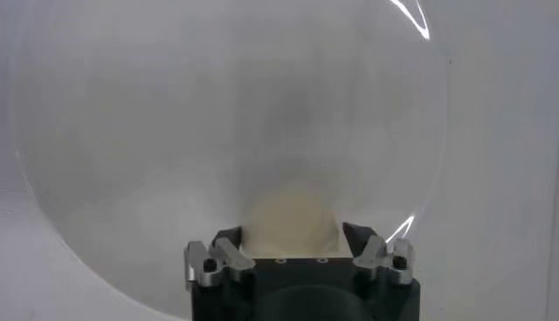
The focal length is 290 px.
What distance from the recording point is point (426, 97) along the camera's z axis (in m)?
0.27

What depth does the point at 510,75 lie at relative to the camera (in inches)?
11.55

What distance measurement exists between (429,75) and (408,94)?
0.03m

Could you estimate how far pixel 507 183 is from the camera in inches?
12.18

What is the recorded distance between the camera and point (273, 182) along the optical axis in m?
0.24

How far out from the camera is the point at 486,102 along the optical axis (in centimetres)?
29.0

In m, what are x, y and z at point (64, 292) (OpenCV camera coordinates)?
(-0.165, 0.097, 0.217)

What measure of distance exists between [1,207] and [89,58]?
0.399 ft

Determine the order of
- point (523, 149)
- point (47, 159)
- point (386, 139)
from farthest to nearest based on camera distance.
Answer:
point (523, 149), point (386, 139), point (47, 159)

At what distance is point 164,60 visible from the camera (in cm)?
21.4

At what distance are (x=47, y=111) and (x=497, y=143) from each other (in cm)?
40.0

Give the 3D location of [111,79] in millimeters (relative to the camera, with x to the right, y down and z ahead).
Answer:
(-123, -60, 207)

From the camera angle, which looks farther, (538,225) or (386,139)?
(538,225)

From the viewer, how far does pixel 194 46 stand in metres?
0.22

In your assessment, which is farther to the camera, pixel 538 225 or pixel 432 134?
pixel 538 225

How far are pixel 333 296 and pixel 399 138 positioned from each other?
0.589 feet

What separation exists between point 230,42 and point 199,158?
0.305ft

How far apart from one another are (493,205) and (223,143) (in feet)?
0.96

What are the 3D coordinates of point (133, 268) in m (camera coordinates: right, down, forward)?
(-0.117, 0.081, 0.224)

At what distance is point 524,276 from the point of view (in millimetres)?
331

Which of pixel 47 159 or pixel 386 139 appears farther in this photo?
pixel 386 139

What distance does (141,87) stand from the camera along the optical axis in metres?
0.21

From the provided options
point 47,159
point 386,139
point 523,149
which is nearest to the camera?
point 47,159
